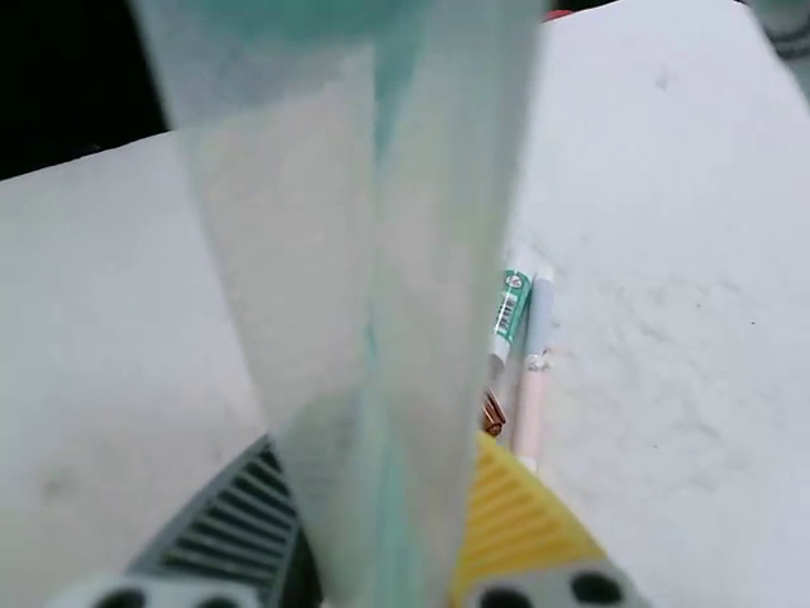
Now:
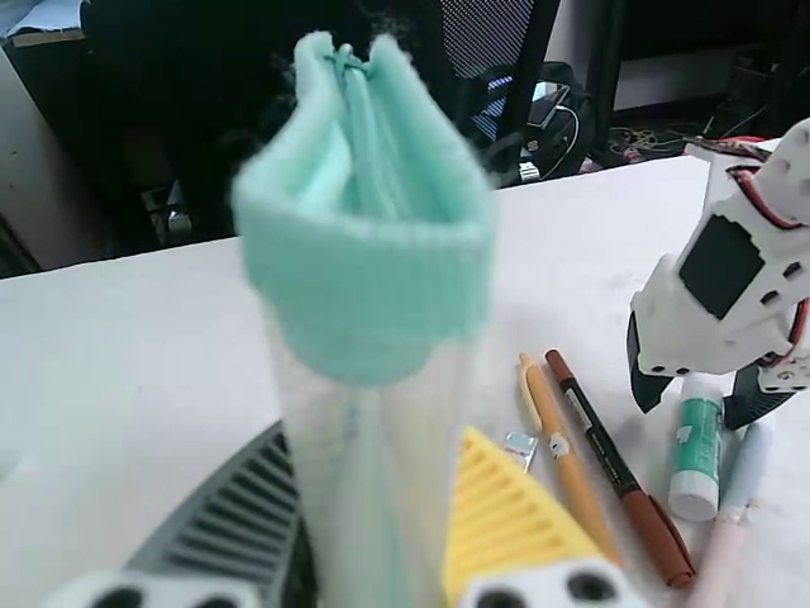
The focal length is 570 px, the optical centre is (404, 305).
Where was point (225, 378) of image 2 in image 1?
[34, 335]
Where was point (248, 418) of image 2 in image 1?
[68, 373]
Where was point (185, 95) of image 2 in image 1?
out of view
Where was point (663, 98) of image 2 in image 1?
out of view
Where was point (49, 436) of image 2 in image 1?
out of view
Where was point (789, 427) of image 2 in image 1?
[574, 285]
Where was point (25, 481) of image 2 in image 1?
out of view
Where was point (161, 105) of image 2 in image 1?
out of view
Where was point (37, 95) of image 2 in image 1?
out of view
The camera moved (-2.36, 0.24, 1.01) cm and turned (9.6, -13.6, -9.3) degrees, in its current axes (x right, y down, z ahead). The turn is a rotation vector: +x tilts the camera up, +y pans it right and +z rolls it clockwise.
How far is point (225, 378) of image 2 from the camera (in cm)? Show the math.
Match in image 1: (34, 335)
Lens distortion: small
With the camera's turn undone = (34, 335) rotated by (-9.6, 13.6, 9.3) degrees = (192, 379)
Shift in x = 192 - 225 = -33 px
Pixels from centre = 192 - 404 = -212 px
Depth = (focal length * move right - pixels from centre * move ahead) / shift = (570 * (-2.36) - (-212) * 1.01) / (-33) = (-1345.2 - (-214.12)) / (-33) = -1131.08 / (-33) = 34.3 cm
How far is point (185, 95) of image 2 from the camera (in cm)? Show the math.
Match in image 1: out of view, so can't triangulate
Depth by eye ~ 68.3 cm
